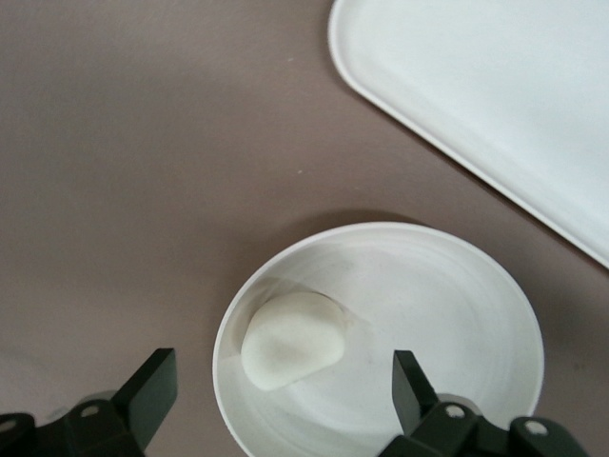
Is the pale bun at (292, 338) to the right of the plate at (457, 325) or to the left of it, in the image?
Left
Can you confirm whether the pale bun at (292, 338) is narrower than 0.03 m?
No
